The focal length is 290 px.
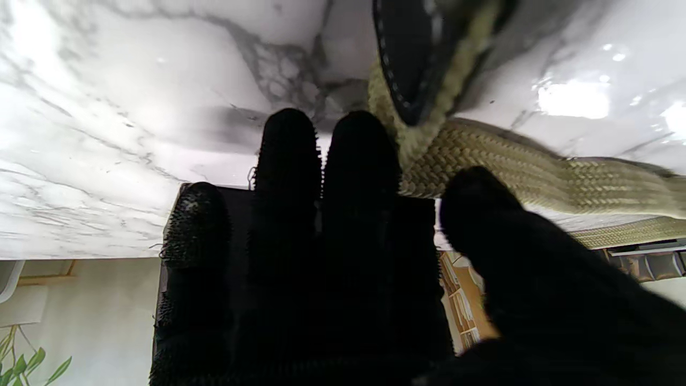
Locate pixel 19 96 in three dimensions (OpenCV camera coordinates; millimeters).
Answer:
(-97, -31, 88)

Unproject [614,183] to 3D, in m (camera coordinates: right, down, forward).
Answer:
(0.154, -0.007, 0.159)

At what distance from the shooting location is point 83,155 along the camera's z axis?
12.7 cm

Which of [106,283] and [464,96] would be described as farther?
[106,283]

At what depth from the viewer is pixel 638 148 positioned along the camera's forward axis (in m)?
0.16

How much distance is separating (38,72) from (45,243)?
0.33 metres

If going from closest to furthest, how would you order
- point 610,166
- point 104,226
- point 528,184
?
point 528,184 < point 610,166 < point 104,226

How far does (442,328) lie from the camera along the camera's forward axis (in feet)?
0.33

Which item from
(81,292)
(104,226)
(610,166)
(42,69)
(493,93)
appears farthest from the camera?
(81,292)

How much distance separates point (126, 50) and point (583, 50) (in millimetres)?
128

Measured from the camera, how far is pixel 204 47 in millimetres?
76

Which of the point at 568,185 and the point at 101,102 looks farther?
the point at 568,185

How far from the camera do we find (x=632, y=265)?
83.39 inches

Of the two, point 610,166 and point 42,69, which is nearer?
point 42,69

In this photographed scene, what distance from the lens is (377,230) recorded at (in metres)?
0.08

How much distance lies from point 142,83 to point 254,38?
1.56 inches

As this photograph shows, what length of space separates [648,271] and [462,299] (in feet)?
7.06

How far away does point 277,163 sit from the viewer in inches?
3.22

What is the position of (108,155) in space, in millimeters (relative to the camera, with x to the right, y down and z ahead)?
(-100, -18, 128)

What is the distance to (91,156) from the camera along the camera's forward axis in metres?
0.13

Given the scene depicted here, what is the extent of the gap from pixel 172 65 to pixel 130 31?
0.01 meters

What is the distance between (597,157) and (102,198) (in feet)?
0.96

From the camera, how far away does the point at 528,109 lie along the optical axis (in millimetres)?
114
